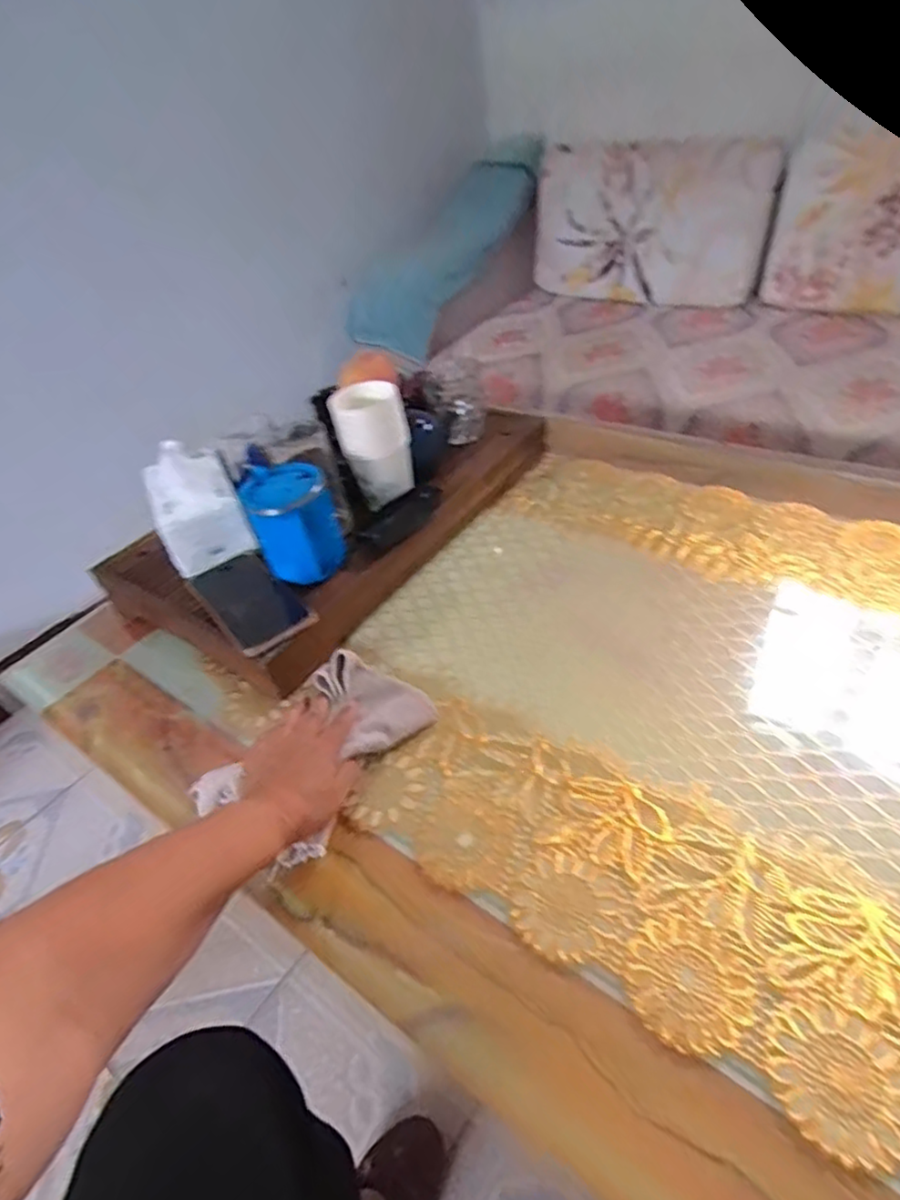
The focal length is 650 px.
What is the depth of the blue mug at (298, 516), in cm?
68.0
